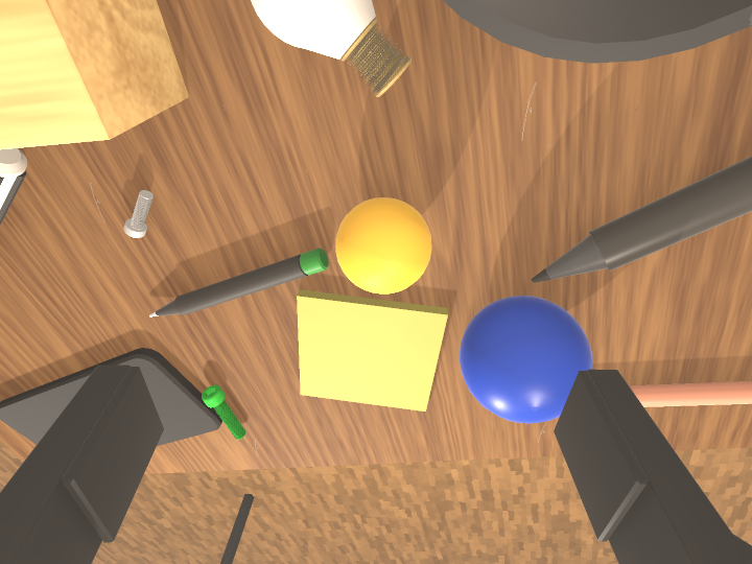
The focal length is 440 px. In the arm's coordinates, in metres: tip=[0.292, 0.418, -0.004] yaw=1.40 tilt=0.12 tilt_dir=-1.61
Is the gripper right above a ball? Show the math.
Ball: at (383, 245)
Spot straight below the gripper: (385, 250)
Offset right in the picture ≈ 0.000 m
Offset up in the picture ≈ 0.002 m
Picture right, in the arm's axes = (cos(yaw), sin(yaw)) = (cos(1.40), sin(1.40)) = (0.170, 0.985)
Picture up, in the arm's axes = (-sin(yaw), cos(yaw)) = (-0.985, 0.170)
Move = offset right × picture right + offset up × picture up = 0.000 × (0.170, 0.985) + 0.002 × (-0.985, 0.170) = (-0.002, 0.000) m
Target = tip + move = (0.292, 0.418) + (-0.002, 0.000) = (0.290, 0.418) m
Length of the move = √((-0.002)² + 0.000²) = 0.002 m
Lined up (within 0.02 m)? 0.002 < 0.02, so yes
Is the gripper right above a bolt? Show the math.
Bolt: at (139, 215)
Spot straight below the gripper: (385, 250)
Offset right in the picture ≈ -0.115 m
Offset up in the picture ≈ -0.010 m (as if seen from straight overhead; perspective puts the point's pixel above the landing spot)
Picture right, in the arm's axes = (cos(yaw), sin(yaw)) = (cos(1.40), sin(1.40)) = (0.170, 0.985)
Picture up, in the arm's axes = (-sin(yaw), cos(yaw)) = (-0.985, 0.170)
Move = offset right × picture right + offset up × picture up = -0.115 × (0.170, 0.985) + (-0.010) × (-0.985, 0.170) = (-0.010, -0.115) m
Target = tip + move = (0.292, 0.418) + (-0.010, -0.115) = (0.282, 0.303) m
Length of the move = √((-0.010)² + (-0.115)²) = 0.115 m
Lined up (within 0.02 m)? 0.115 ≥ 0.02, so no
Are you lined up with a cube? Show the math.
Cube: at (83, 70)
Spot straight below the gripper: (385, 250)
Offset right in the picture ≈ -0.085 m
Offset up in the picture ≈ 0.059 m
Picture right, in the arm's axes = (cos(yaw), sin(yaw)) = (cos(1.40), sin(1.40)) = (0.170, 0.985)
Picture up, in the arm's axes = (-sin(yaw), cos(yaw)) = (-0.985, 0.170)
Move = offset right × picture right + offset up × picture up = -0.085 × (0.170, 0.985) + 0.059 × (-0.985, 0.170) = (-0.073, -0.074) m
Target = tip + move = (0.292, 0.418) + (-0.073, -0.074) = (0.219, 0.344) m
Length of the move = √((-0.073)² + (-0.074)²) = 0.104 m
Lined up (within 0.02 m)? 0.104 ≥ 0.02, so no
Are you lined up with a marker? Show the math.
Marker: at (660, 224)
Spot straight below the gripper: (385, 250)
Offset right in the picture ≈ 0.103 m
Offset up in the picture ≈ 0.008 m
Picture right, in the arm's axes = (cos(yaw), sin(yaw)) = (cos(1.40), sin(1.40)) = (0.170, 0.985)
Picture up, in the arm's axes = (-sin(yaw), cos(yaw)) = (-0.985, 0.170)
Move = offset right × picture right + offset up × picture up = 0.103 × (0.170, 0.985) + 0.008 × (-0.985, 0.170) = (0.010, 0.103) m
Target = tip + move = (0.292, 0.418) + (0.010, 0.103) = (0.302, 0.521) m
Length of the move = √(0.010² + 0.103²) = 0.103 m
Lined up (within 0.02 m)? 0.103 ≥ 0.02, so no
